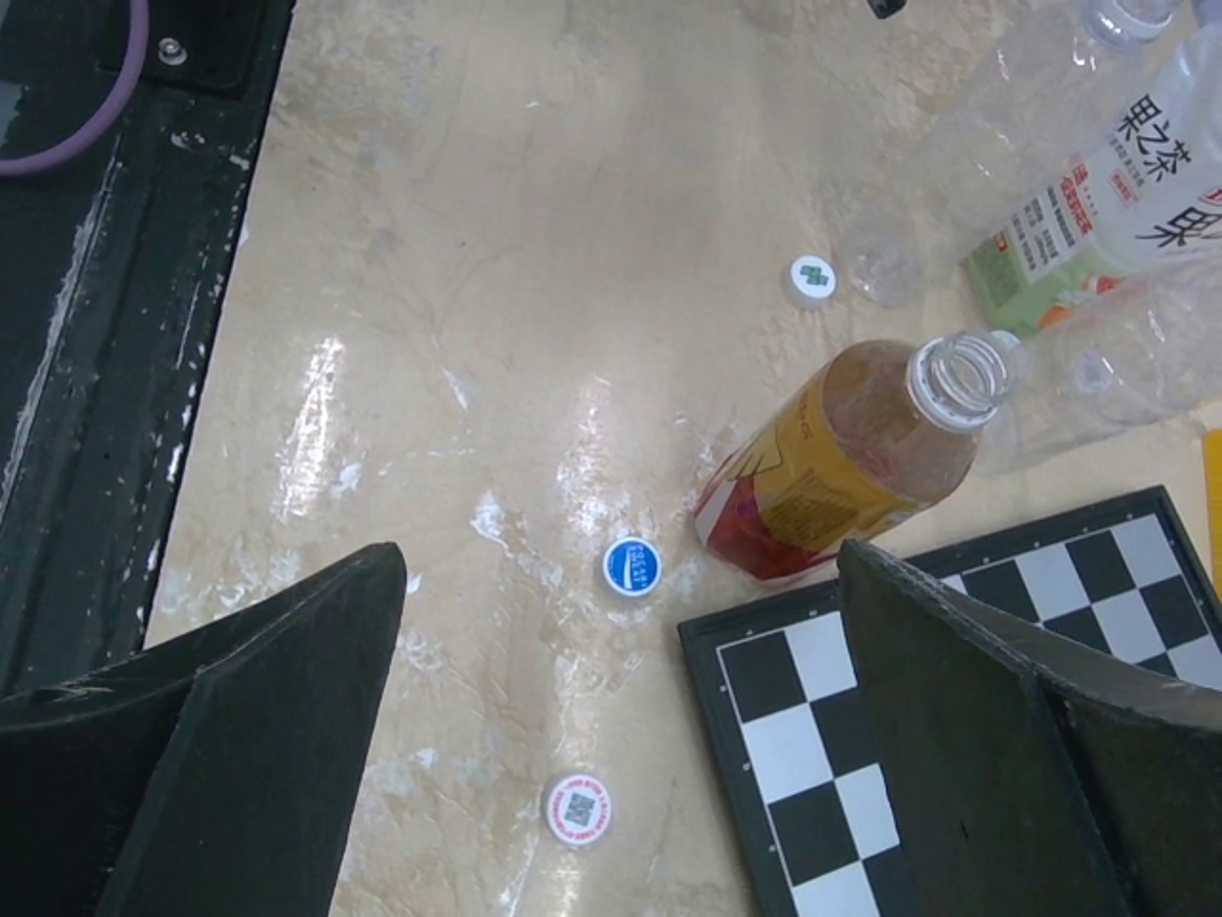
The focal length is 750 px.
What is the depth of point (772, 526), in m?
0.321
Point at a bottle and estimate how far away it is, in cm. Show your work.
Position in the image: (871, 444)
Endpoints: (806, 386), (923, 507)
Size in the image = √((923 − 806)² + (507 − 386)²) = 168 px
Real size ≈ 5.9 cm
Distance from the camera = focal length × real size / size in the image = 750 × 5.9 / 168 = 26.3 cm
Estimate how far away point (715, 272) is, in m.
0.442
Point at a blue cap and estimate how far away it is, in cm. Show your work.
Position in the image: (631, 562)
Endpoints: (611, 545), (653, 587)
Size in the image = √((653 − 611)² + (587 − 545)²) = 59 px
Real size ≈ 2.8 cm
Distance from the camera = focal length × real size / size in the image = 750 × 2.8 / 59 = 35.6 cm
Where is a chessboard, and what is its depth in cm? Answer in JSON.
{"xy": [1104, 574], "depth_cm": 41.2}
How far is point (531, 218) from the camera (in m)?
0.426
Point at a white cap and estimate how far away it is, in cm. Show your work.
Position in the image: (575, 801)
Endpoints: (561, 776), (593, 841)
Size in the image = √((593 − 561)² + (841 − 776)²) = 72 px
Real size ≈ 3.0 cm
Distance from the camera = focal length × real size / size in the image = 750 × 3.0 / 72 = 31.2 cm
